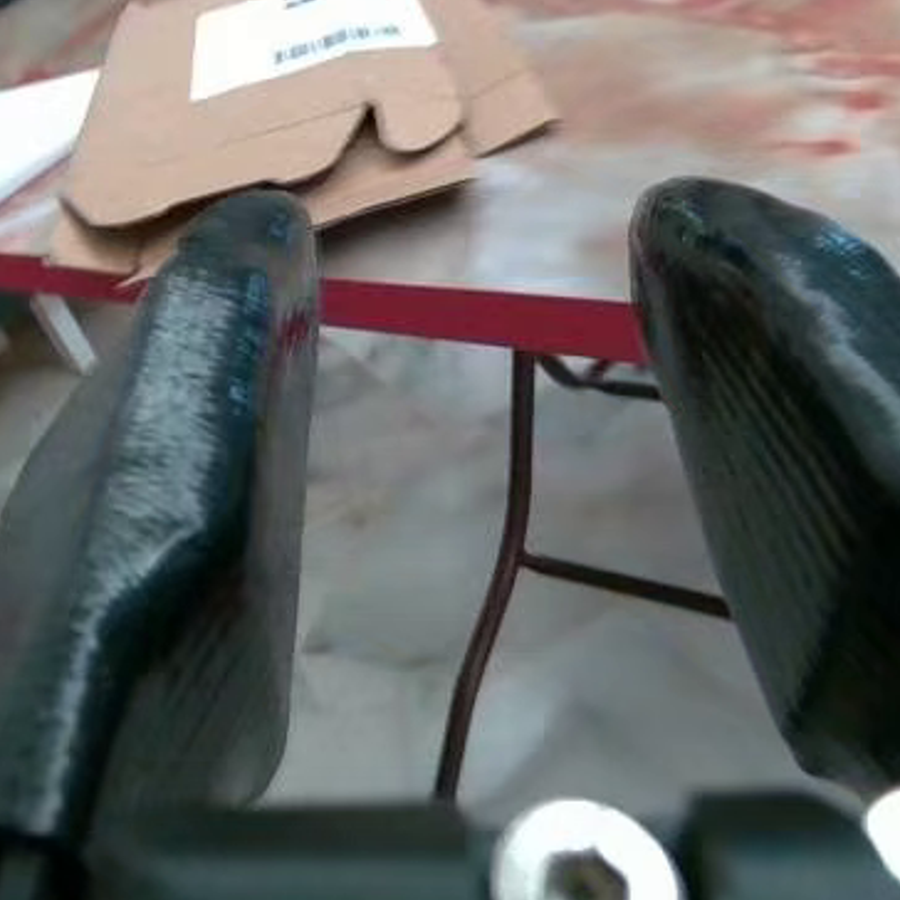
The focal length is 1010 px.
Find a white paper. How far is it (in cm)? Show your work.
Pixel: (305, 25)
Opposite edges: (194, 55), (420, 0)
Apparent size = sqrt((420 - 194)^2 + (55 - 0)^2) = 233 px
True size ≈ 9.3 cm
Depth = focal length * true size / apparent size = 1010 * 9.3 / 233 = 40.3 cm
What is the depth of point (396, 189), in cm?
27.4
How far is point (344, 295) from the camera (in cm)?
26.4
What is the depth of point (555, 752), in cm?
90.6
